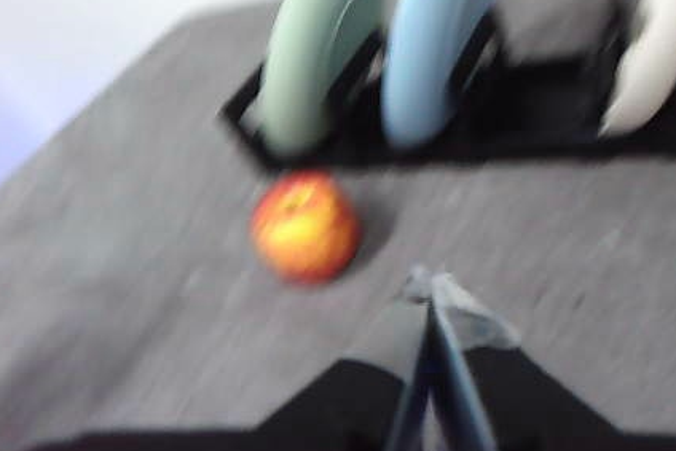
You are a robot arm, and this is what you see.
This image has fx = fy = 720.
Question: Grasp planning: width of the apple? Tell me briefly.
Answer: About 7.5 cm, judging by the image.

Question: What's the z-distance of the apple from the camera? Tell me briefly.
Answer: Around 47.0 cm.

